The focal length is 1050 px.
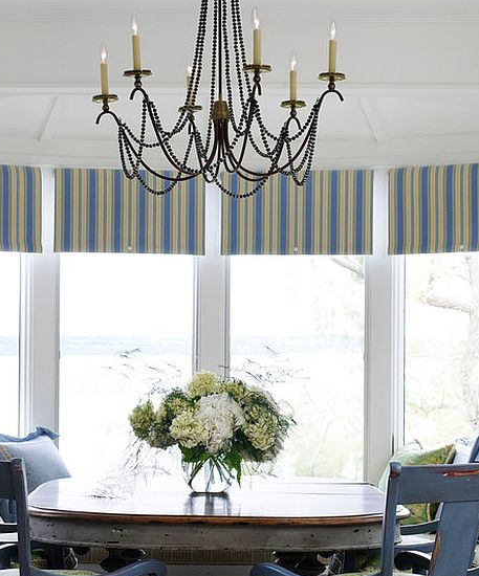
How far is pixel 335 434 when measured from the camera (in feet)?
18.2

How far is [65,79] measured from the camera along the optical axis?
4811mm

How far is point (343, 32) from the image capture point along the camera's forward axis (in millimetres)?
4879

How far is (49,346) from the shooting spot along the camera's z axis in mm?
5451

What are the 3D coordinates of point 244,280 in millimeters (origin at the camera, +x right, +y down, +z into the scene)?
(27, -40, 5606)

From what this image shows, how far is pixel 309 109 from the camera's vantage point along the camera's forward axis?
5356 mm

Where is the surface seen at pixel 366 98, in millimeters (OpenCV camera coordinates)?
(632, -942, 5335)

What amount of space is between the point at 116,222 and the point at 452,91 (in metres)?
1.80

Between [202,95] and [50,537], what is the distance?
2.60 m

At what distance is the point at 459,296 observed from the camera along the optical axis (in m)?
5.49

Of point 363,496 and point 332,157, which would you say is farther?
point 332,157

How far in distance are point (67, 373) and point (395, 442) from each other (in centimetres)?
175

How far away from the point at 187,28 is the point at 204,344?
63.8 inches

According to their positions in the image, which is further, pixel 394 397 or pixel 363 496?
pixel 394 397

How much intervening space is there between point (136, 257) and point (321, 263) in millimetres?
980

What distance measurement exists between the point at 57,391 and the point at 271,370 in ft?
3.68

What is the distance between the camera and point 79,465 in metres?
5.46

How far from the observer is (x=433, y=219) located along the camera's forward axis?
539 centimetres

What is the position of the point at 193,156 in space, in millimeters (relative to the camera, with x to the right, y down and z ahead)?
(-246, -696, 5631)

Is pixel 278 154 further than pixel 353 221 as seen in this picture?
No

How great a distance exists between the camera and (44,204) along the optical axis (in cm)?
551
